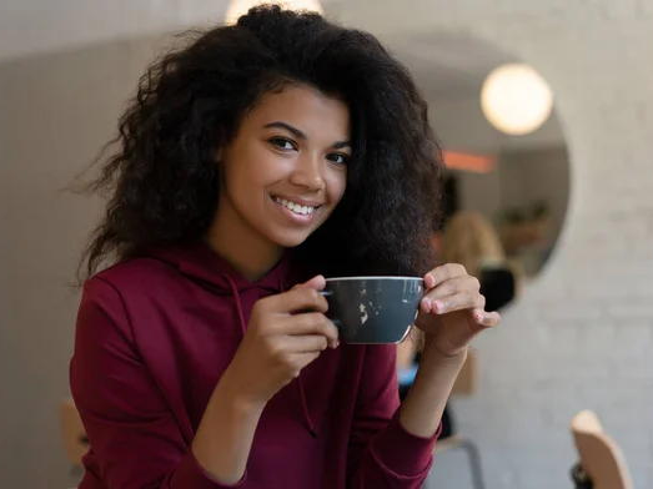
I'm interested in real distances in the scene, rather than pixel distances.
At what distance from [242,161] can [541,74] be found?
1.66m

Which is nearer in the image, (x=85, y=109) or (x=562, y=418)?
(x=562, y=418)

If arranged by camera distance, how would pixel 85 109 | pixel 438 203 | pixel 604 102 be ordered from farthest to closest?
pixel 85 109
pixel 604 102
pixel 438 203

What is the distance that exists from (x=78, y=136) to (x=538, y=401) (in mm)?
1659

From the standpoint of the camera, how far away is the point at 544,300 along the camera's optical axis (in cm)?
223

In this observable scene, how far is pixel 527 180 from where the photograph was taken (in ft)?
7.46

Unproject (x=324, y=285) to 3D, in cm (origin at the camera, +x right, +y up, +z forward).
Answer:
(0, -3, 65)

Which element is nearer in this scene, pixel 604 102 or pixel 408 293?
pixel 408 293

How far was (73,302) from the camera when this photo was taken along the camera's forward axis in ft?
8.87

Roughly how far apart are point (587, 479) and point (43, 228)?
6.61 ft

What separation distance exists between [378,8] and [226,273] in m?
1.78

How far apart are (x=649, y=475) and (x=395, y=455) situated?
1.60m

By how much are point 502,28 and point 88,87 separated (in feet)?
4.40

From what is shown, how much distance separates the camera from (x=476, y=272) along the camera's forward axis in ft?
7.58

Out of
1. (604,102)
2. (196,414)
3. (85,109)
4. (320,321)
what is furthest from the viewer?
(85,109)

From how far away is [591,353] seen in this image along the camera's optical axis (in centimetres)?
219

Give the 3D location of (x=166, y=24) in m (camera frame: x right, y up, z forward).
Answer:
(-0.51, 0.71, 2.68)

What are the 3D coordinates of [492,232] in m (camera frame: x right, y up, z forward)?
(0.46, 0.03, 2.31)

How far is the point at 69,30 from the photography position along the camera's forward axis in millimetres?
2790

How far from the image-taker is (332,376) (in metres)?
0.83

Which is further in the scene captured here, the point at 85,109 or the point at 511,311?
the point at 85,109

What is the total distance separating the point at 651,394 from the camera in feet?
7.03

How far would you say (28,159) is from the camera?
280 cm
